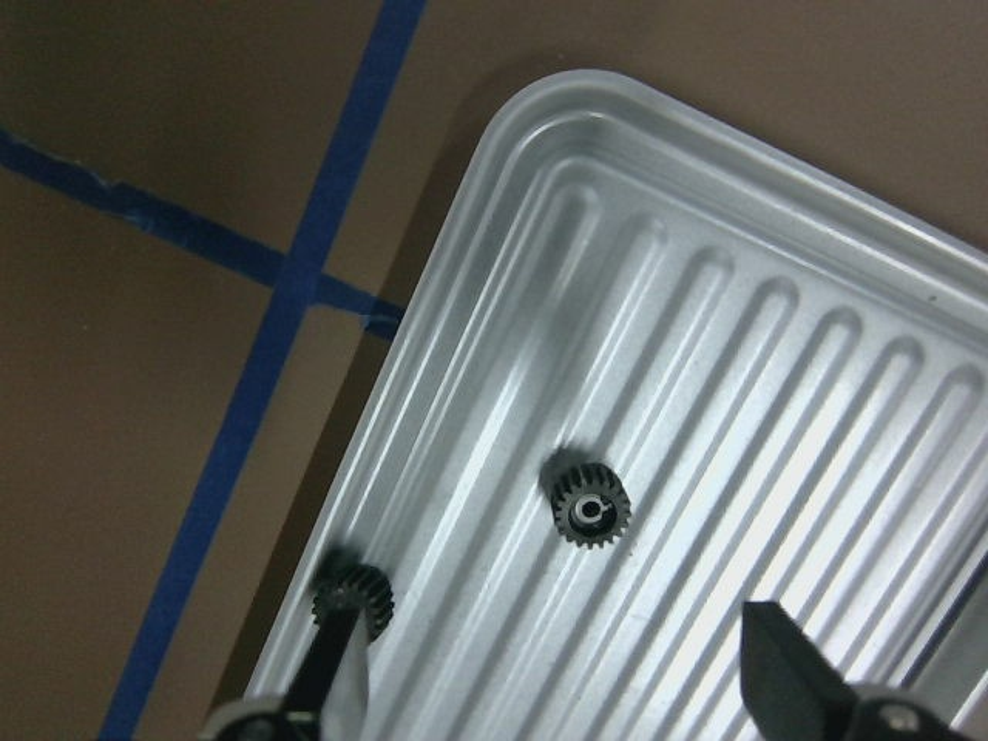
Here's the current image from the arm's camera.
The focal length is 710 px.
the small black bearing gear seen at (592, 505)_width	20 mm
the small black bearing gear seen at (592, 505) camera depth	198 mm
